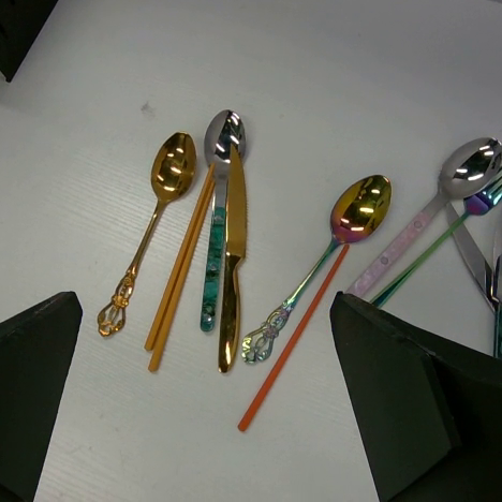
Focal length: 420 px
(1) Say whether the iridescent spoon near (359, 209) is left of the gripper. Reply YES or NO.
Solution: NO
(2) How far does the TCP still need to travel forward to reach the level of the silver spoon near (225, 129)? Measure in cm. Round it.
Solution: around 26 centimeters
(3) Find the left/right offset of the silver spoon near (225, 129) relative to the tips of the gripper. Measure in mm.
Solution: right: 20 millimeters
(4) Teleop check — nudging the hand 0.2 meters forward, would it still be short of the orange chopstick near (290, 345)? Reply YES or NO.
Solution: NO
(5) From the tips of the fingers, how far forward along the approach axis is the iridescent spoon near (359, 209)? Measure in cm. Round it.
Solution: around 18 centimeters
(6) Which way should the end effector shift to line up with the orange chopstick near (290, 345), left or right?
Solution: right
